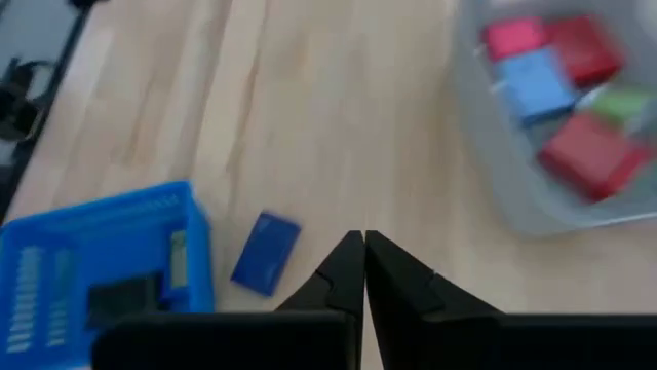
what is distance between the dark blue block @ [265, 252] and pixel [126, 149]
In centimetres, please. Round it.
19 centimetres

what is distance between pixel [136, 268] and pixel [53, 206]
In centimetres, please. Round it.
12 centimetres

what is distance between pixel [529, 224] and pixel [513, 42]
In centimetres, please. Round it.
15 centimetres

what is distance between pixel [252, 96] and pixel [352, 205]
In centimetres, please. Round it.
15 centimetres

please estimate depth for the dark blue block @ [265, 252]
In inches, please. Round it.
10 inches

